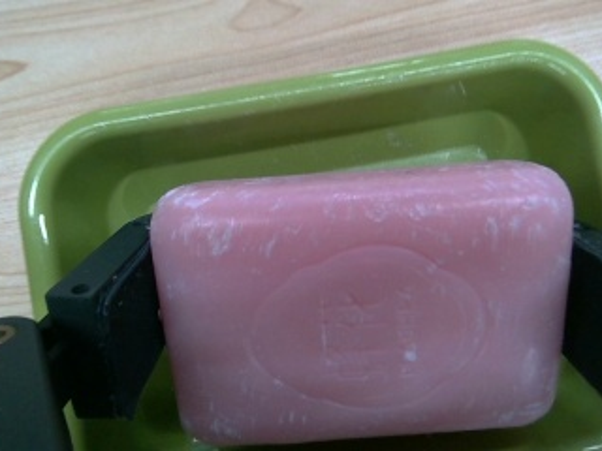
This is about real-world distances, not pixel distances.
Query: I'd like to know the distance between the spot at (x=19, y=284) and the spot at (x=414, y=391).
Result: Around 11.3 cm
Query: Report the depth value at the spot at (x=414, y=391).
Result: Around 7.4 cm
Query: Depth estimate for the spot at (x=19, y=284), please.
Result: Around 12.0 cm
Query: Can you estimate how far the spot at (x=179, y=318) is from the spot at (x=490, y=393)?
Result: Around 5.8 cm
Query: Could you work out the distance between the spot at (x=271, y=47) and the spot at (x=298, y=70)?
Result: Around 1.1 cm
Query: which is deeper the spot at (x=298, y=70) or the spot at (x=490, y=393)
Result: The spot at (x=298, y=70)
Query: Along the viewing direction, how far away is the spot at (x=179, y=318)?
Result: Around 7.4 cm
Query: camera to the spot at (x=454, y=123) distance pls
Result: Around 10.5 cm
